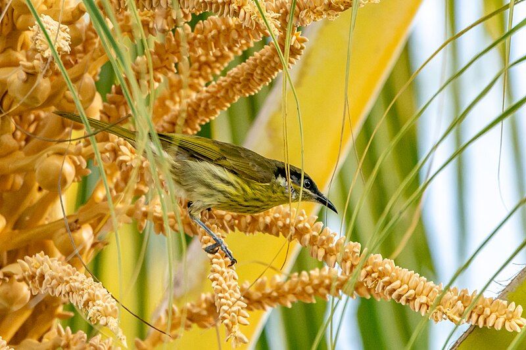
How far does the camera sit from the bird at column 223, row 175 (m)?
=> 0.624 metres from the camera.
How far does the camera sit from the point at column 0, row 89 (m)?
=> 0.406 metres from the camera.
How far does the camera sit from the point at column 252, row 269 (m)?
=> 0.465 metres from the camera.
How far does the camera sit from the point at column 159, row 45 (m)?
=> 0.421 metres from the camera.
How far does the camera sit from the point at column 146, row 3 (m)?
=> 0.377 metres from the camera.
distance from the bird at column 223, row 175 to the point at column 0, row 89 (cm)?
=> Around 23.7 centimetres.
